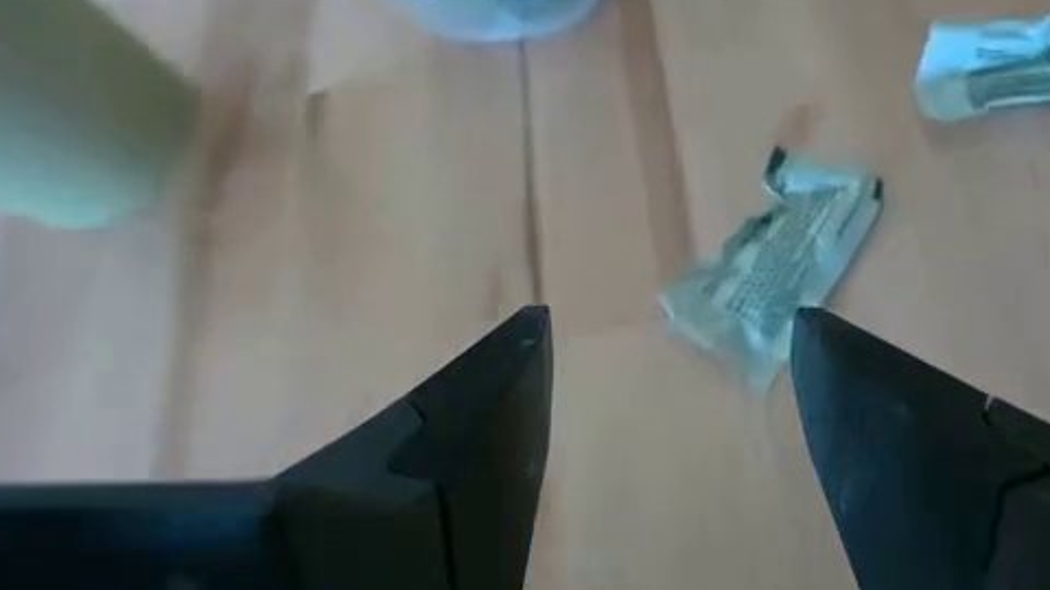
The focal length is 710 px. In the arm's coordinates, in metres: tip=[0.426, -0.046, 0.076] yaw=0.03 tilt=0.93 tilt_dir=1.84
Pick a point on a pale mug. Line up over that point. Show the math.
Pale mug: at (12, 64)
Where the gripper would land: (739, 431)
Offset right in the picture ≈ -0.199 m
Offset up in the picture ≈ 0.110 m
Picture right, in the arm's axes = (cos(yaw), sin(yaw)) = (cos(0.03), sin(0.03)) = (1.000, 0.030)
Picture up, in the arm's axes = (-sin(yaw), cos(yaw)) = (-0.030, 1.000)
Move = offset right · picture right + offset up · picture up = -0.199 · (1.000, 0.030) + 0.110 · (-0.030, 1.000) = (-0.202, 0.104) m
Goal = tip + move = (0.426, -0.046) + (-0.202, 0.104) = (0.224, 0.058) m
Length of the move = √((-0.202)² + 0.104²) = 0.227 m
Lined up to begin with (within 0.02 m)? 0.227 ≥ 0.02, so no
